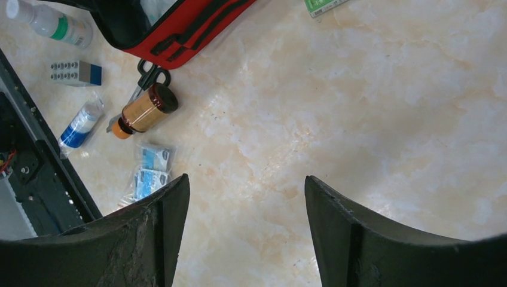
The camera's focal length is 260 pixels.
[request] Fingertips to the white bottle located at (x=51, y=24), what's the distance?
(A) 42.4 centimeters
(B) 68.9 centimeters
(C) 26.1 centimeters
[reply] A
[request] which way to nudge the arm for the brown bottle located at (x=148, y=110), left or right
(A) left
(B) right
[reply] A
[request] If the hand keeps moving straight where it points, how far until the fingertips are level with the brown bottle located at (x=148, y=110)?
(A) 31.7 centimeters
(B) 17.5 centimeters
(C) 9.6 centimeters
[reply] B
